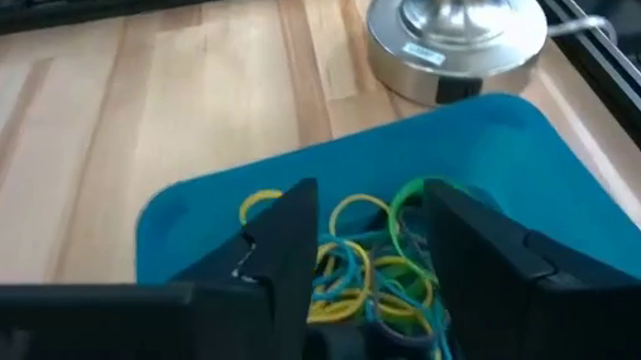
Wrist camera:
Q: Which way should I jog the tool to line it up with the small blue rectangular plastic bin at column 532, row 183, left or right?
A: right
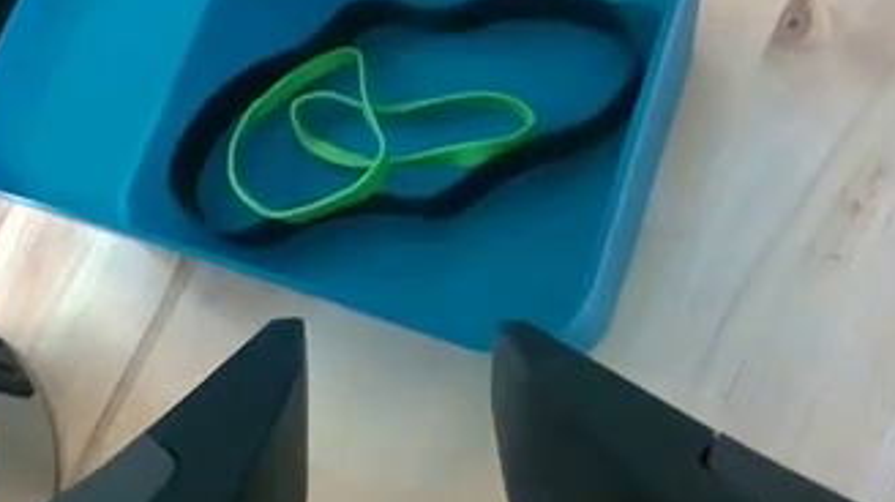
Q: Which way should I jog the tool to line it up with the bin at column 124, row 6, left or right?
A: left
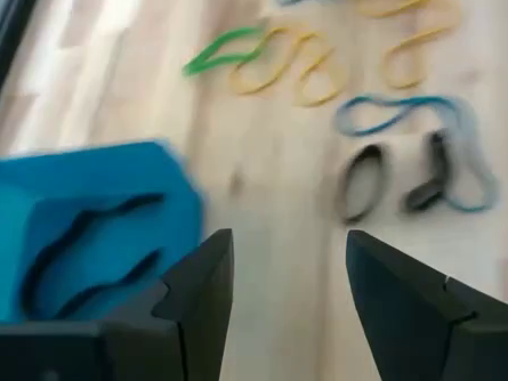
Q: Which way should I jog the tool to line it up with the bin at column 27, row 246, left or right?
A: left
